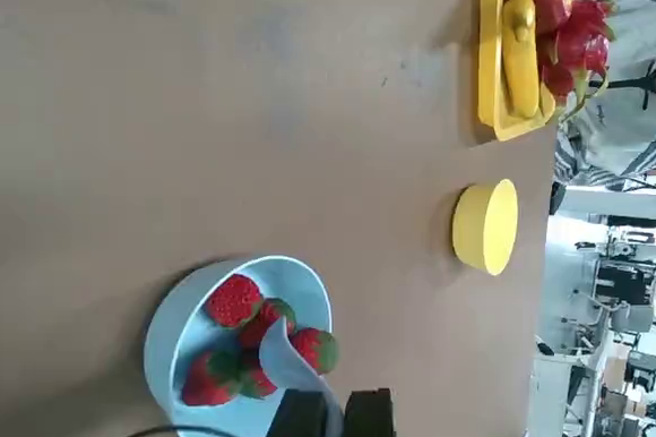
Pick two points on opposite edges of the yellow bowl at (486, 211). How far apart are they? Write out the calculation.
True span: about 9.9 cm
Opposite edges: (485, 186), (485, 271)
Span in the image = 271 - 186 = 85 px
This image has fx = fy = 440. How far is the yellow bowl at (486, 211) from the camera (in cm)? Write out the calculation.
Distance = focal length * true span / span in the image = 440 * 9.9 / 85 = 51.2 cm
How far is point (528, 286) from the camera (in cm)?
86.1
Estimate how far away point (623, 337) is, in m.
5.819
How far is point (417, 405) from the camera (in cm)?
54.1
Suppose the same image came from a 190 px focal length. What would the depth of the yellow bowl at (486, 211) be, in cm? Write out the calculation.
Distance = focal length * true span / span in the image = 190 * 9.9 / 85 = 22.1 cm
